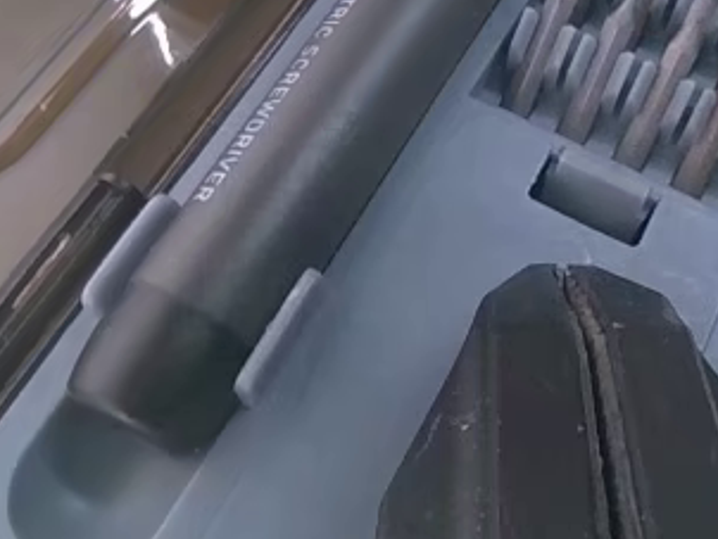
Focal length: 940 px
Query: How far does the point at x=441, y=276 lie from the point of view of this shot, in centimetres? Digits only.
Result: 11
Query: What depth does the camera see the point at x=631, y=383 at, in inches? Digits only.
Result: 3
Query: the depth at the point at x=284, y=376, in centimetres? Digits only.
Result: 11
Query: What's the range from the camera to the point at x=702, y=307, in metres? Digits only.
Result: 0.11
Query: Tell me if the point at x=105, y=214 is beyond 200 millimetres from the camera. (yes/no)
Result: no
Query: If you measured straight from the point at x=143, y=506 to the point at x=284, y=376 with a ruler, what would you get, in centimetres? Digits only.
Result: 2
